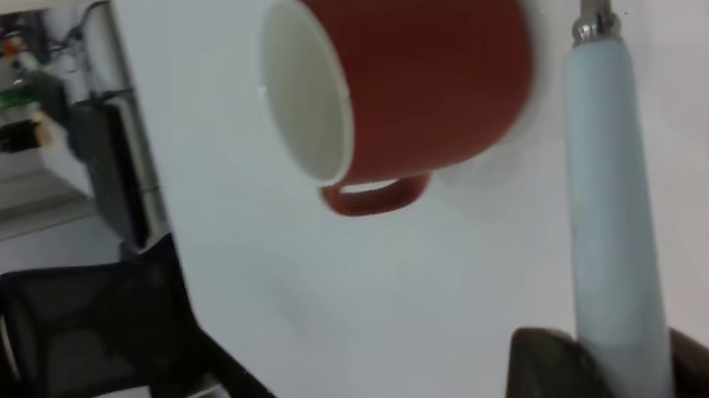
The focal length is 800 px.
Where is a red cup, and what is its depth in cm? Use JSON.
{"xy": [395, 53], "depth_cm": 28.8}
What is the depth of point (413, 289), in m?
0.465
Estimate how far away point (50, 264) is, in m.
3.007
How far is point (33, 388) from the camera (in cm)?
234.9
